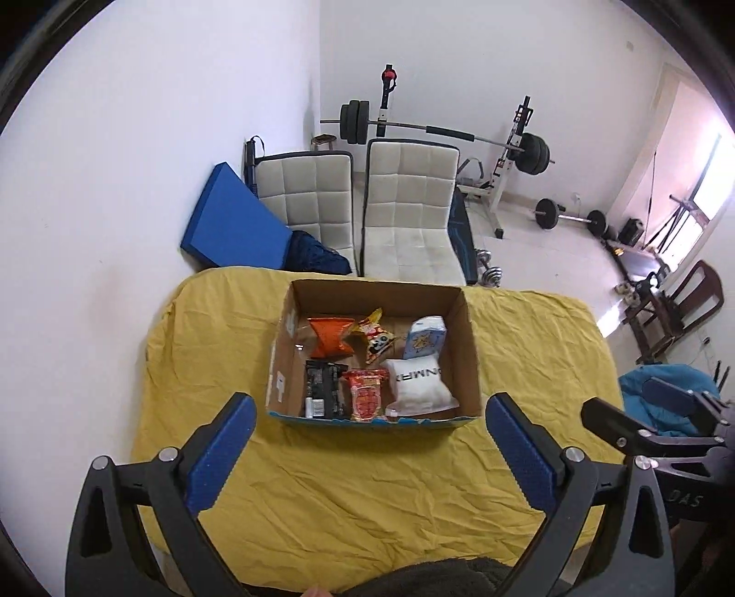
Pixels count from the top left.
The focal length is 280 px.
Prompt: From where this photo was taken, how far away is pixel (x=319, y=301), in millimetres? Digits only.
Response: 550

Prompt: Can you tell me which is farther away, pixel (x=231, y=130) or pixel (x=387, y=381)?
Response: pixel (x=231, y=130)

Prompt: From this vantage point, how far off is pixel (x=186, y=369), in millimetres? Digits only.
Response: 471

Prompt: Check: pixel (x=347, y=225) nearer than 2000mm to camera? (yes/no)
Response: yes

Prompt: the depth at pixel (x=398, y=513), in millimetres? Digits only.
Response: 373

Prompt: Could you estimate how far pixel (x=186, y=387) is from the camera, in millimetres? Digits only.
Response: 456

